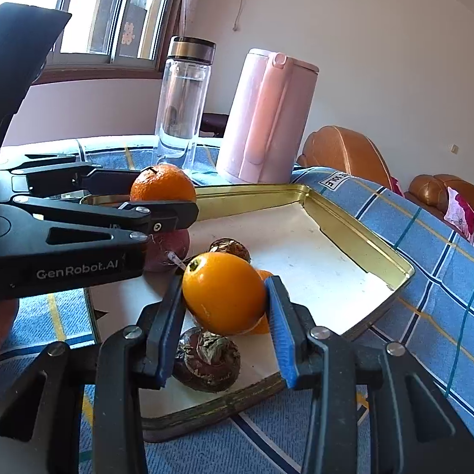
| true width of the smooth yellow-orange oval fruit at column 223, row 291 | 3 centimeters. |
| lens-to-smooth yellow-orange oval fruit at column 223, row 291 distance | 10 centimeters. |
